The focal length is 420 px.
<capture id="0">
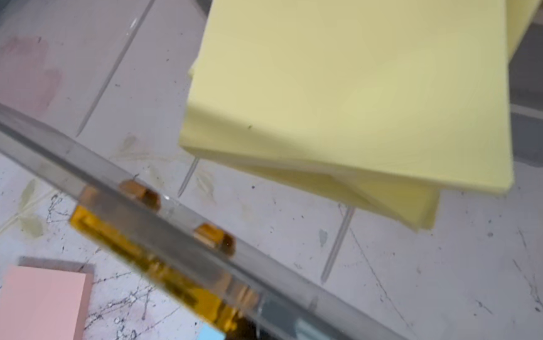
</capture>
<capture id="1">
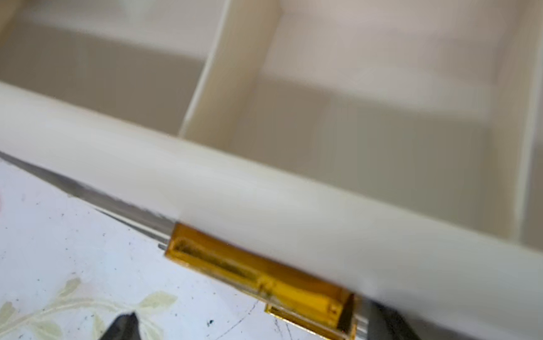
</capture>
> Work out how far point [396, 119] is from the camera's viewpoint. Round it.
Estimated at 4 inches.
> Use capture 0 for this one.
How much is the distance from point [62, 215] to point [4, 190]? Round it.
That's roughly 3 inches.
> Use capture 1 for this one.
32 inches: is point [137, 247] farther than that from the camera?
Nope.
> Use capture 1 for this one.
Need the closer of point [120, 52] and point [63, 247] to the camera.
Point [120, 52], I think.
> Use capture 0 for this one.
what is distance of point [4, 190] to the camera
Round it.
Point [4, 190] sits about 15 inches away.
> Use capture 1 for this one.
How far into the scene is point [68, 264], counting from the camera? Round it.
Approximately 14 inches.
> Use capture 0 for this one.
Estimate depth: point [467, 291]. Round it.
It's about 11 inches away.
